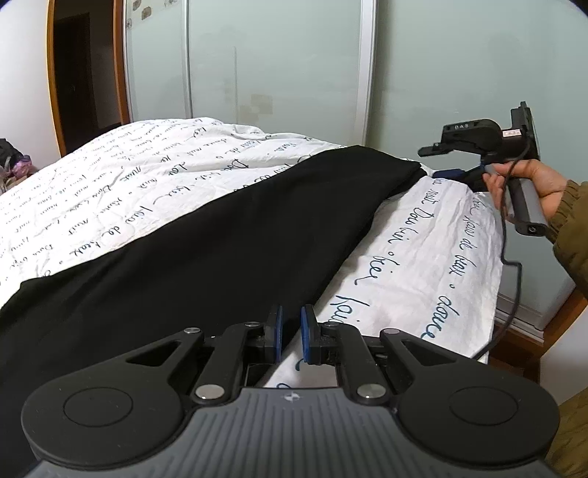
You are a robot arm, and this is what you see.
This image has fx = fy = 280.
Are the camera and the point at 148,70 less than 30 inches apart?
Answer: No.
Camera-to-point at 305,148 range (inches)? Digits only.
Answer: 17.7
Give me the difference in range between the point at 358,220 and the point at 401,295, the first being farther. Give it in inches. Digits only.
Answer: 2.3
Pick the farther one: the point at 122,79 or the point at 264,39.
Answer: point at 122,79
